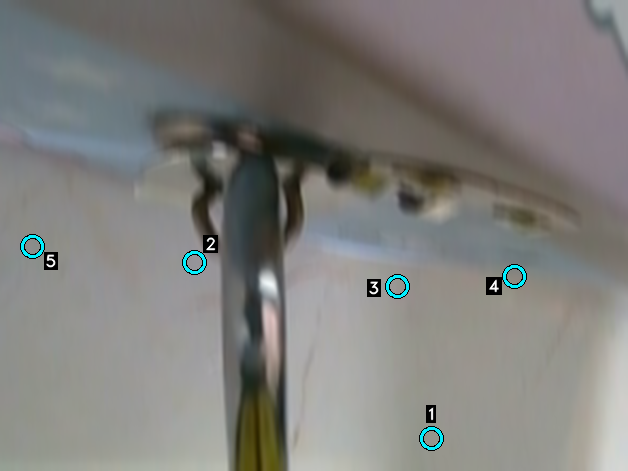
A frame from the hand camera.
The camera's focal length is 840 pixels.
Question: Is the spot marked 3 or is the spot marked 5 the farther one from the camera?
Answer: Seen from the camera, of the spot marked 3 and the spot marked 5 the further one is the spot marked 3.

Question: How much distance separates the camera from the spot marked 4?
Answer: The estimated depth of the spot marked 4 from the camera is 24.3cm.

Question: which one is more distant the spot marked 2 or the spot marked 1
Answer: Of the spot marked 2 and the spot marked 1, the one with the larger depth is the spot marked 1.

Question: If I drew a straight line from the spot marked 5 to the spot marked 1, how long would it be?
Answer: The spot marked 5 and the spot marked 1 sit about 13.6cm from each other.

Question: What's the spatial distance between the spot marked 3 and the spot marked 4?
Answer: Between the spot marked 3 and the spot marked 4, the distance is 6.2cm.

